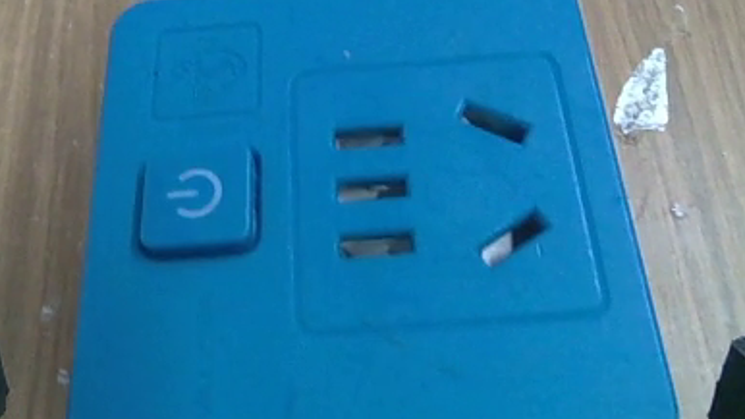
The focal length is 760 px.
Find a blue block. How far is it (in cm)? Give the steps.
Position in the image: (400, 315)
Edges: (86, 268), (630, 221)
Apparent span = sqrt((630 - 86)^2 + (268 - 221)^2) = 546 px
Physical span ≈ 5.8 cm
Depth = focal length * physical span / apparent span = 760 * 5.8 / 546 = 8.1 cm
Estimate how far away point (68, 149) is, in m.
0.188
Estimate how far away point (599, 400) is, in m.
0.071
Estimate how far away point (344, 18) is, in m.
0.094
